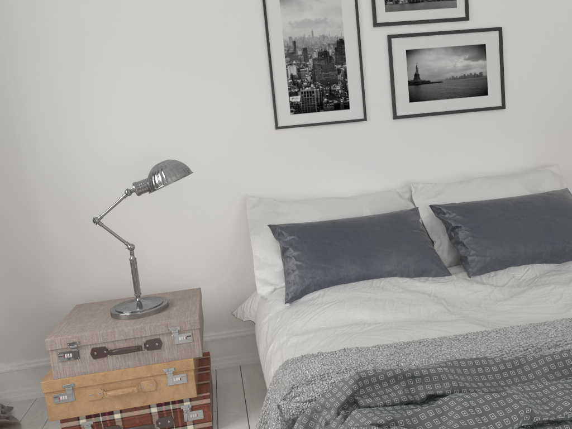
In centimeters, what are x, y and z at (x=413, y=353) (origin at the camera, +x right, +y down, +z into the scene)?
(41, 45, 158)

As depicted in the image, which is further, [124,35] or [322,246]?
[124,35]

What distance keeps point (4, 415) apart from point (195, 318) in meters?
1.27

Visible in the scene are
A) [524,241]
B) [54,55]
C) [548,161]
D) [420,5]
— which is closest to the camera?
[524,241]

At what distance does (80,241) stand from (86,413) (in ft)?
3.20

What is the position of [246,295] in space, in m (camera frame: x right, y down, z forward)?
(-0.24, 0.48, 2.94)

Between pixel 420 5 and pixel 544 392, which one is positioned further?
pixel 420 5

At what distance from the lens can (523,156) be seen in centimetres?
311

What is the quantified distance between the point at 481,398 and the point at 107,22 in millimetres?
2523

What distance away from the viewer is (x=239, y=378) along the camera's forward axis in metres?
2.79

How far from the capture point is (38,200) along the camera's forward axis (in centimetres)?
270

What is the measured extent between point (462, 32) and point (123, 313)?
246cm

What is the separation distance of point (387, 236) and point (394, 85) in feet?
3.32

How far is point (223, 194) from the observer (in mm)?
2854

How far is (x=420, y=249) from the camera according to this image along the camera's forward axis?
2.38 metres

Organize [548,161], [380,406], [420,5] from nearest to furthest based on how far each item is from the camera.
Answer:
[380,406], [420,5], [548,161]

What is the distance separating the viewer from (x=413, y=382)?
4.33 feet

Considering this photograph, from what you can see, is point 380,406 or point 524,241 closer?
point 380,406

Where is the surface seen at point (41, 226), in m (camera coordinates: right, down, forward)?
(-1.34, 0.07, 2.72)

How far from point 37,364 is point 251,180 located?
1.59 metres

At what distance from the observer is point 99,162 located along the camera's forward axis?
2730 mm

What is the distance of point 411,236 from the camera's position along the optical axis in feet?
7.98

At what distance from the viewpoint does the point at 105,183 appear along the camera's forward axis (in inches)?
108
